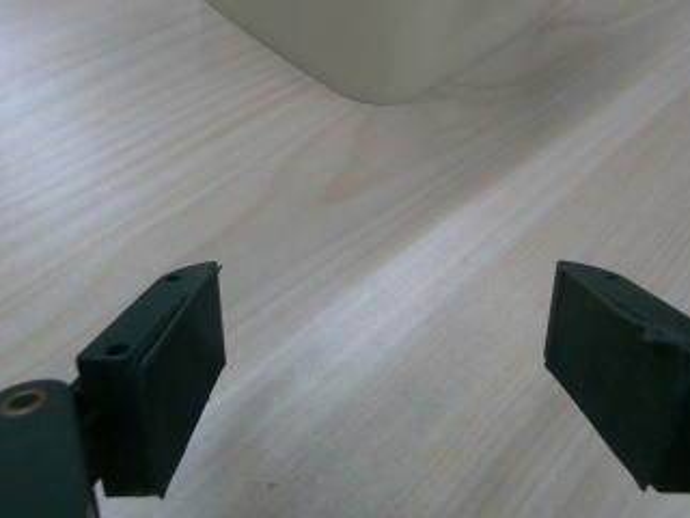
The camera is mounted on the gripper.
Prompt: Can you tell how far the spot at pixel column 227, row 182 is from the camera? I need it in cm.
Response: 17 cm

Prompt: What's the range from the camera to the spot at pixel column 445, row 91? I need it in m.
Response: 0.20 m

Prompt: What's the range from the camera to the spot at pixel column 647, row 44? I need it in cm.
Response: 23 cm

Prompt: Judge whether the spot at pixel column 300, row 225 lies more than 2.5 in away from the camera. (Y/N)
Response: Y

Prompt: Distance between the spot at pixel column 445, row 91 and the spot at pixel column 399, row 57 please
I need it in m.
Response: 0.04 m

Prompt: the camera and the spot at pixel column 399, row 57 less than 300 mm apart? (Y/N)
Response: Y

